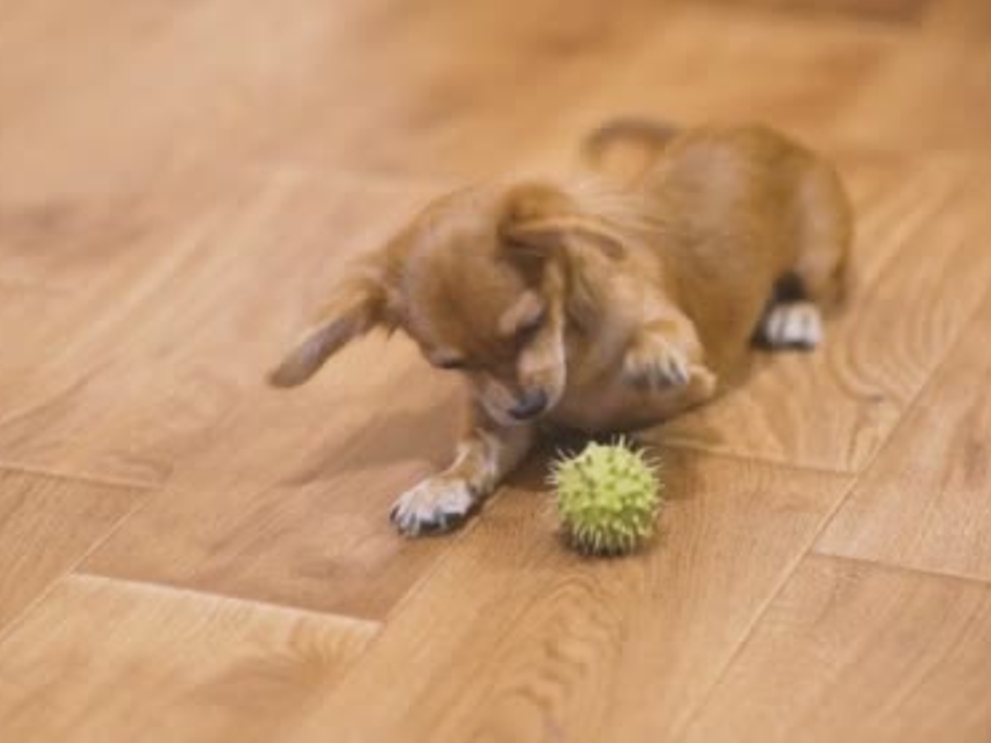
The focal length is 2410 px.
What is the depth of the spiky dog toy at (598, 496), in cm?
207.2
